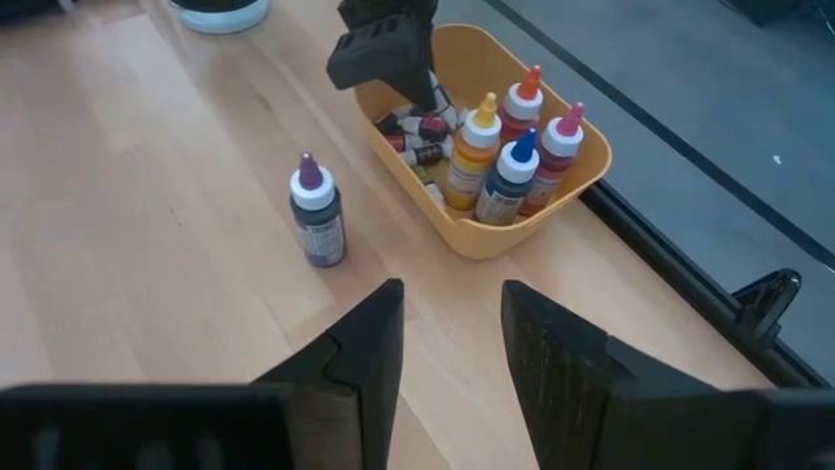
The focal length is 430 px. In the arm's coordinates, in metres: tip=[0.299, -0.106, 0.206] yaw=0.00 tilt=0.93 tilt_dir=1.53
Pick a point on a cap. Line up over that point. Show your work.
Cap: at (517, 163)
Going straight down, the gripper lands at: (416, 431)
Error right in the image ≈ 0.065 m
Error up in the image ≈ 0.159 m
Image right, in the arm's axes = (cos(yaw), sin(yaw)) = (cos(0.00), sin(0.00)) = (1.000, 0.000)
Image up, in the arm's axes = (-sin(yaw), cos(yaw)) = (0.000, 1.000)
Move = error right * image right + error up * image up = 0.065 * (1.000, 0.000) + 0.159 * (0.000, 1.000) = (0.065, 0.159) m
Goal = tip + move = (0.299, -0.106) + (0.065, 0.159) = (0.364, 0.053) m
Distance to move = sqrt(0.065^2 + 0.159^2) = 0.172 m
Lined up to begin with (within 0.02 m)? 0.172 >= 0.02, so no
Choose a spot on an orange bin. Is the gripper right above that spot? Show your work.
Orange bin: at (479, 69)
Going straight down, the gripper lands at: (416, 431)
Error right in the image ≈ 0.057 m
Error up in the image ≈ 0.315 m
Image right, in the arm's axes = (cos(yaw), sin(yaw)) = (cos(0.00), sin(0.00)) = (1.000, 0.000)
Image up, in the arm's axes = (-sin(yaw), cos(yaw)) = (0.000, 1.000)
Move = error right * image right + error up * image up = 0.057 * (1.000, 0.000) + 0.315 * (0.000, 1.000) = (0.057, 0.315) m
Goal = tip + move = (0.299, -0.106) + (0.057, 0.315) = (0.356, 0.209) m
Distance to move = sqrt(0.057^2 + 0.315^2) = 0.320 m
Lined up (within 0.02 m)? 0.320 >= 0.02, so no
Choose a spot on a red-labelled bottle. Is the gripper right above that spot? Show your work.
Red-labelled bottle: at (523, 99)
Going straight down, the gripper lands at: (416, 431)
Error right in the image ≈ 0.077 m
Error up in the image ≈ 0.220 m
Image right, in the arm's axes = (cos(yaw), sin(yaw)) = (cos(0.00), sin(0.00)) = (1.000, 0.000)
Image up, in the arm's axes = (-sin(yaw), cos(yaw)) = (0.000, 1.000)
Move = error right * image right + error up * image up = 0.077 * (1.000, 0.000) + 0.220 * (0.000, 1.000) = (0.077, 0.220) m
Goal = tip + move = (0.299, -0.106) + (0.077, 0.220) = (0.376, 0.114) m
Distance to move = sqrt(0.077^2 + 0.220^2) = 0.233 m
Lined up (within 0.02 m)? 0.233 >= 0.02, so no
